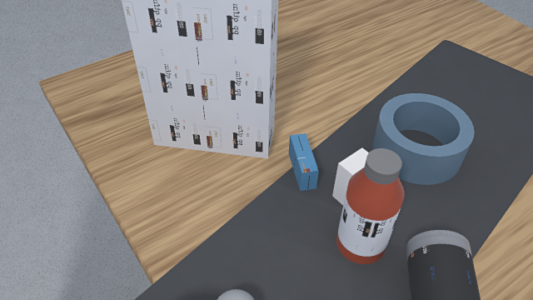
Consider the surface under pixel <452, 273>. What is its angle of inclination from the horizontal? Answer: 1°
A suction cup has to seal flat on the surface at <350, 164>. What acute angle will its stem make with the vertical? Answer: 1°
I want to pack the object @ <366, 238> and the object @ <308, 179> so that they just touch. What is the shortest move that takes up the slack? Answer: 57 mm
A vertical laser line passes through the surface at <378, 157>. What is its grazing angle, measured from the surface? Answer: 90°
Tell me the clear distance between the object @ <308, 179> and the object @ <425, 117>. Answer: 84 mm
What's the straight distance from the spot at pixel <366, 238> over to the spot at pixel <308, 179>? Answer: 109 mm
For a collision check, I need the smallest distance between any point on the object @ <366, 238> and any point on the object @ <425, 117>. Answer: 79 mm
